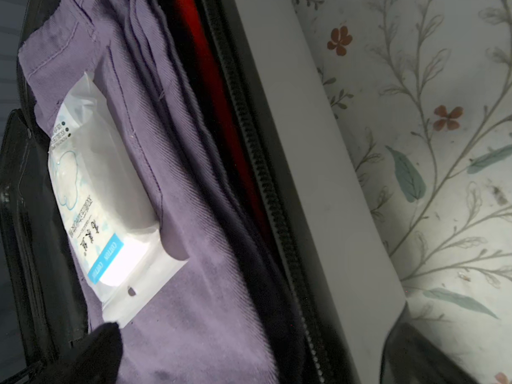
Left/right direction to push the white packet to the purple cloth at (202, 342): right.
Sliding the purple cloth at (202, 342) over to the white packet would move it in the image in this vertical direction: up.
